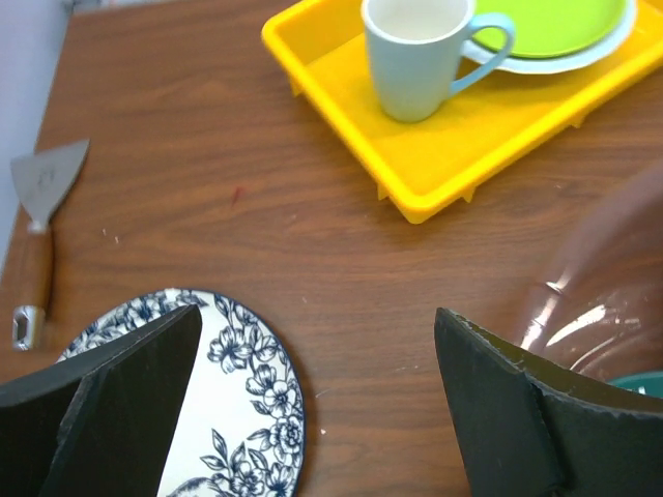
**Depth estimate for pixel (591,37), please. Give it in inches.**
13.9in

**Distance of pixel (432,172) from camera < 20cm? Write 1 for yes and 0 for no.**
0

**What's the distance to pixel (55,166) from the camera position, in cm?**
41.8cm

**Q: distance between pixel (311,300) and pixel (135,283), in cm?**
16.3cm

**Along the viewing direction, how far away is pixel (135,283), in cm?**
36.3cm

